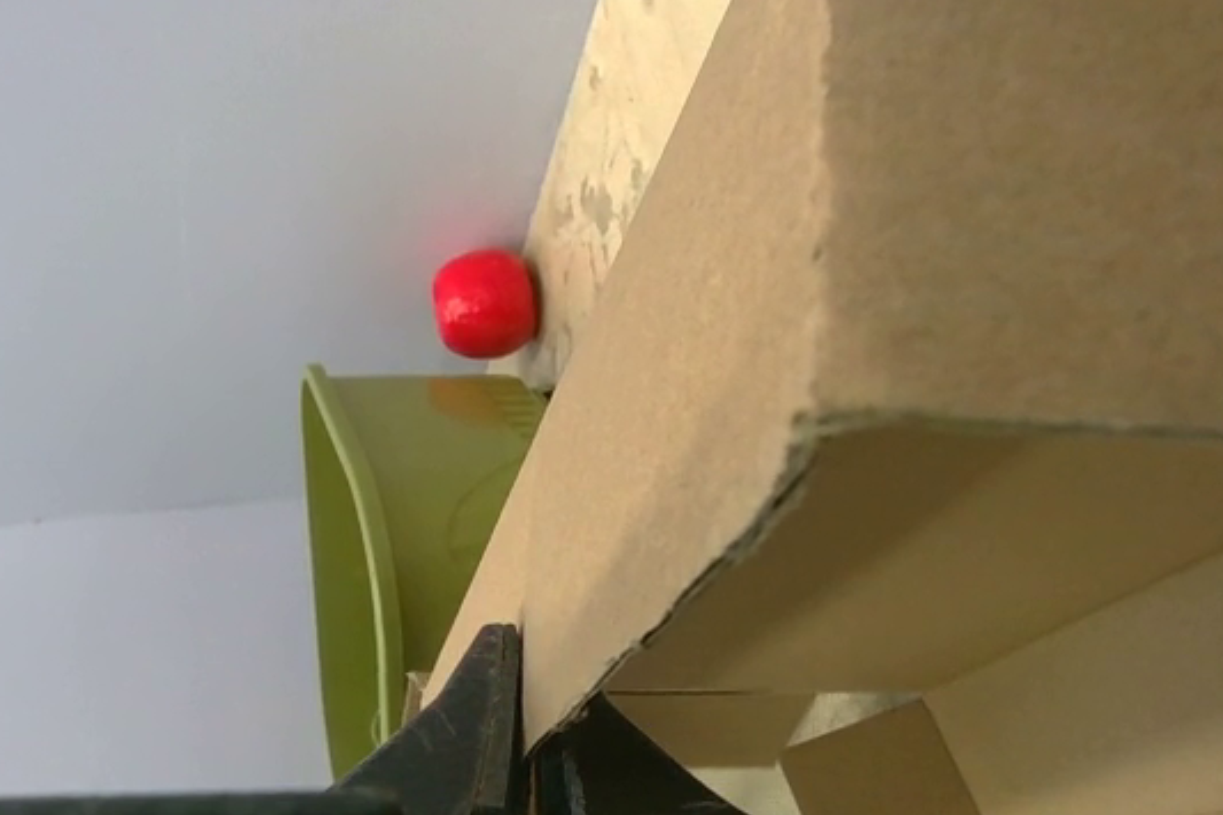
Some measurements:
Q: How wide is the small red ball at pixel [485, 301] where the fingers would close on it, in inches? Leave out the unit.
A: 3
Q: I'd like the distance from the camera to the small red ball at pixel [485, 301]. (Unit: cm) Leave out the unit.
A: 61
